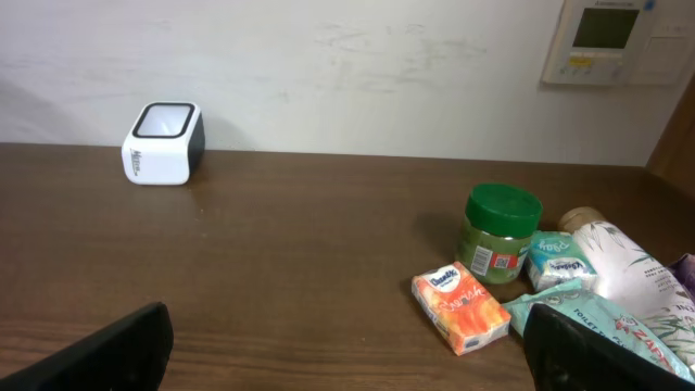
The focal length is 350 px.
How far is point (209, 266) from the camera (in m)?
0.36
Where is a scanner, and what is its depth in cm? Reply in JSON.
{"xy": [163, 141], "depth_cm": 48.4}
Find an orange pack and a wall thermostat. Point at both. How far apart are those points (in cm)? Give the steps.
Orange pack: at (459, 307), depth ≈ 29.3 cm
Wall thermostat: at (611, 40), depth ≈ 52.3 cm
Difference in the image plane ≈ 44.5 cm
Depth difference = 52.3 - 29.3 = 23.0 cm
Total distance = √(difference in the image plane² + depth difference²) = √(44.5² + 23.0²) = 50.1 cm
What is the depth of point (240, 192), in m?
0.50
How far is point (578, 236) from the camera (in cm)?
37.1
